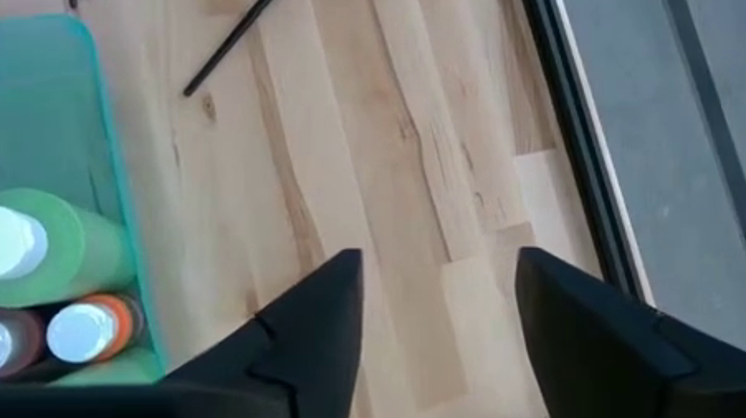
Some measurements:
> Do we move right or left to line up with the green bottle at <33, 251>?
left
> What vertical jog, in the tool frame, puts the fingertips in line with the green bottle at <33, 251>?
4.1 cm down
